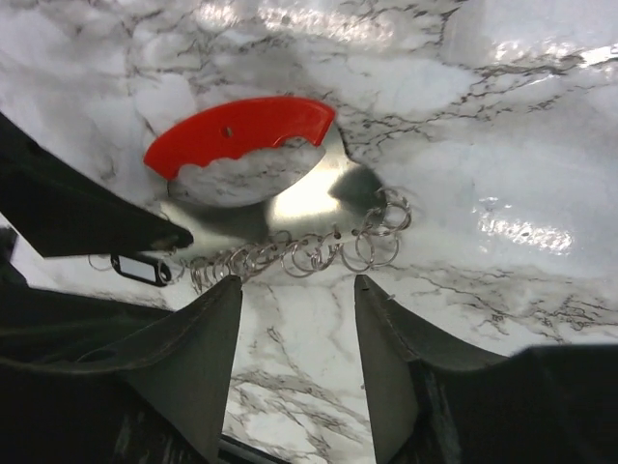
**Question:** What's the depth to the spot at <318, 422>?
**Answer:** ~27.6 cm.

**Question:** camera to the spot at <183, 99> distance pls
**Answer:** ~21.0 cm.

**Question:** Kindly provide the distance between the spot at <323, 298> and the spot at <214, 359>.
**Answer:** ~13.0 cm.

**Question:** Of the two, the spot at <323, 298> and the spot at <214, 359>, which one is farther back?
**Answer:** The spot at <323, 298>.

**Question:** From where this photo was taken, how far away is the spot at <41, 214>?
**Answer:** ~16.4 cm.

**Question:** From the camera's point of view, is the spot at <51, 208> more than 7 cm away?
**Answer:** Yes.

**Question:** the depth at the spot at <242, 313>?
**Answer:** ~25.8 cm.

